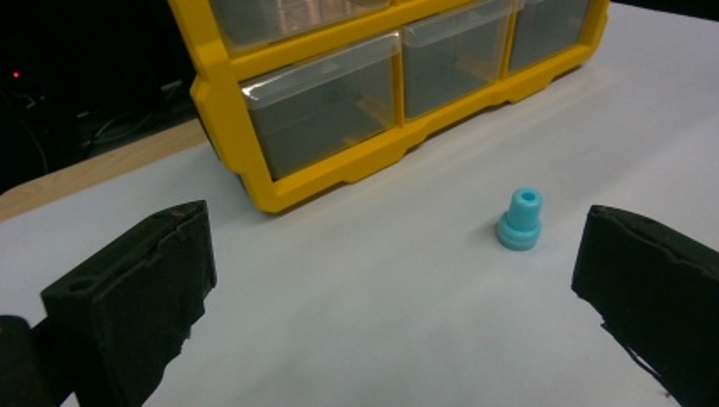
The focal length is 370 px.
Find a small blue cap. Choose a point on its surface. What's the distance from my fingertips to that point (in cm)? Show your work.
Where the fingertips would meet: pixel (390, 228), depth ≈ 11.4 cm
Small blue cap: pixel (519, 224), depth ≈ 23.0 cm
Forward = object depth - fingertip depth = 23.0 - 11.4 = 11.6 cm
Right of the fingertips ≈ 9.1 cm
Down from the fingertips ≈ 0.6 cm
Total distance = sqrt(forward^2 + right^2 + down^2) = sqrt(11.6^2 + 9.1^2 + 0.6^2) = 14.8 cm
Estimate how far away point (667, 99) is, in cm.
34.5
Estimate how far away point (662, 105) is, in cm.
33.9
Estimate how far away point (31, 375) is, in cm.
4.7
